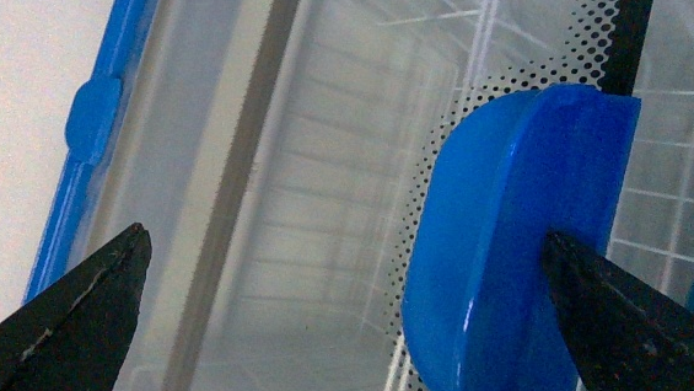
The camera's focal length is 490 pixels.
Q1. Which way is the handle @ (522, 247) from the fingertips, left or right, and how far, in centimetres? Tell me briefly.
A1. Measured left/right from the fingertips, the handle @ (522, 247) sits 3.5 cm right.

